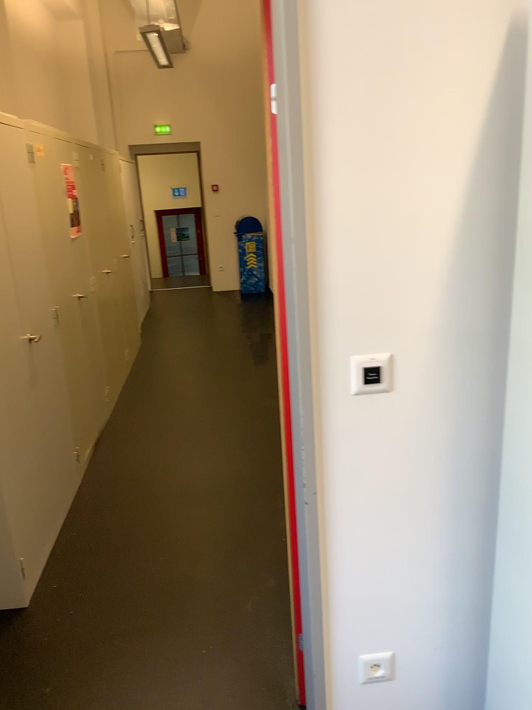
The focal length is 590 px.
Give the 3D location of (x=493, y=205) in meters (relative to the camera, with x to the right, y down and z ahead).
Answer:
(0.48, -0.30, 1.23)

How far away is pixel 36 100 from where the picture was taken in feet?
14.5

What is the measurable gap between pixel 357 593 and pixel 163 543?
1.42m

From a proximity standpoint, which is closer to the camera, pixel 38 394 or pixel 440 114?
pixel 440 114

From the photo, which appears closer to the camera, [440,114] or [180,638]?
[440,114]

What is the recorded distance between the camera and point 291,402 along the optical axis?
1504 millimetres

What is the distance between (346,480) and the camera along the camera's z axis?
137cm

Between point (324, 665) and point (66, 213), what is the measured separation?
2787 mm

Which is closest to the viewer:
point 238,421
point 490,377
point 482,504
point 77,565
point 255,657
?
point 490,377

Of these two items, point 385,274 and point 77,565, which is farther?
point 77,565

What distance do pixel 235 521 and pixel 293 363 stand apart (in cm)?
160

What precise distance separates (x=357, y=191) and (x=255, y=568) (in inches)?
70.8

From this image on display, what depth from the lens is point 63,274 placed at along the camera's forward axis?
10.6ft

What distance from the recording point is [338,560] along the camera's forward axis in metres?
1.43

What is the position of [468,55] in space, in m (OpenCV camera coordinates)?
(0.40, -0.57, 1.15)

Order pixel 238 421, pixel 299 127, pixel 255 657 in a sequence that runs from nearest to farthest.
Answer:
pixel 299 127 → pixel 255 657 → pixel 238 421

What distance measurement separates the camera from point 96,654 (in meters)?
2.07

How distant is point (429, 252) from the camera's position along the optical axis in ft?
4.09

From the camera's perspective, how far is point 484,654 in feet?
5.02

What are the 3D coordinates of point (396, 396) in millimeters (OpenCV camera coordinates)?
(296, 111, 1327)

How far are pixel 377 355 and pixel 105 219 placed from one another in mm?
3917

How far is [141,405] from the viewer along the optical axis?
14.4 ft

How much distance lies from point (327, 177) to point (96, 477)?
8.62 feet
